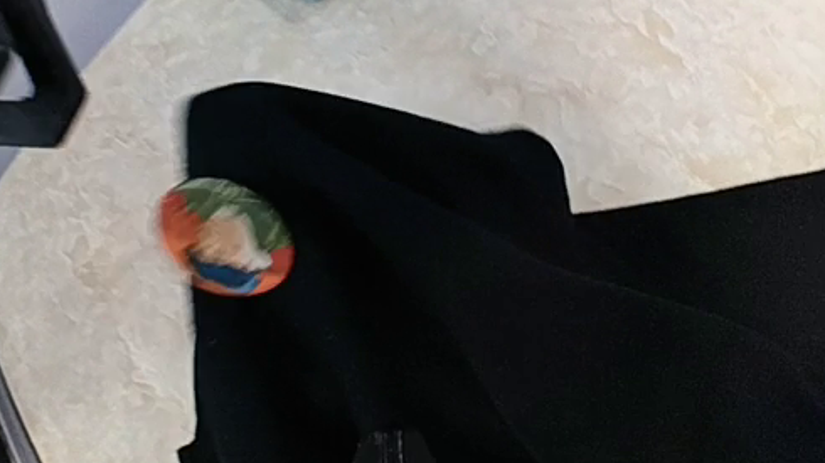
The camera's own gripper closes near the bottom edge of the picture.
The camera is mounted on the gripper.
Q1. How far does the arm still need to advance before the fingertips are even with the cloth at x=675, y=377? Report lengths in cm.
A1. 9.9 centimeters.

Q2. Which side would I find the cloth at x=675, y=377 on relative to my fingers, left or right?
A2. Right.

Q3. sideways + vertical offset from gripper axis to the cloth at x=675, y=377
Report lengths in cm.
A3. 13.5 centimeters to the right; 10.0 centimeters down.

